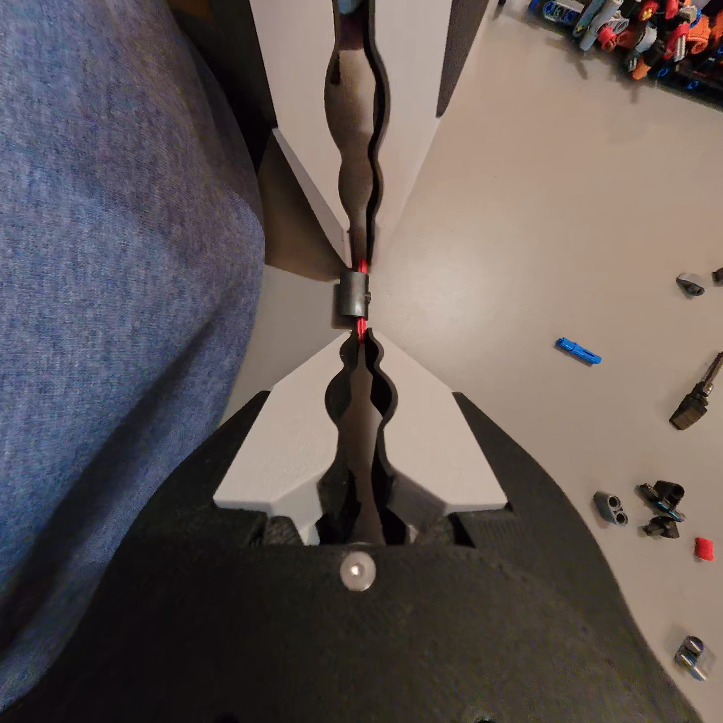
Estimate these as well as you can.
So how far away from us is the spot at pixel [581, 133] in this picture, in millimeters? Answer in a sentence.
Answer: The spot at pixel [581, 133] lies at roughly 199 millimeters from the camera.
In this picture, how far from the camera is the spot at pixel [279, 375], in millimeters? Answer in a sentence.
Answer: Along the camera's viewing axis, the spot at pixel [279, 375] is 148 millimeters out.
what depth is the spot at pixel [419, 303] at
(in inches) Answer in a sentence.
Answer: The spot at pixel [419, 303] has a depth from the camera of 6 inches.
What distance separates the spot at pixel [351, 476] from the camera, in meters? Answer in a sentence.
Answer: Relative to the camera, the spot at pixel [351, 476] sits at a depth of 0.14 meters.
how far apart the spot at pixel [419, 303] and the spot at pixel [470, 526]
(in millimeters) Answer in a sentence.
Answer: distance from the spot at pixel [419, 303] to the spot at pixel [470, 526] is roughly 123 millimeters
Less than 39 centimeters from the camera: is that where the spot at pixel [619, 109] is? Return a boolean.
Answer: true
